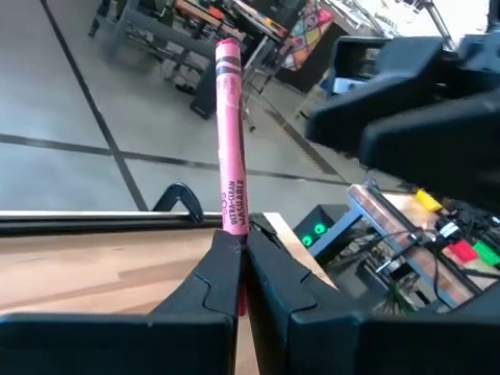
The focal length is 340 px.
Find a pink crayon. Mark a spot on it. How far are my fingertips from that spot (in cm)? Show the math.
Where the fingertips would meet: at (242, 249), depth ≈ 11.0 cm
Pink crayon: at (229, 136), depth ≈ 9.7 cm
Ahead = object depth - fingertip depth = 9.7 - 11.0 = -1.3 cm
Right of the fingertips ≈ -0.5 cm
Down from the fingertips ≈ -3.4 cm
Straight-line distance = √(ahead² + right² + down²) = √((-1.3)² + (-0.5)² + (-3.4)²) = 3.7 cm
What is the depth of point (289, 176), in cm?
383.6
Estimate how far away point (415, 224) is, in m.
1.66
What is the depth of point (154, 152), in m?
2.61
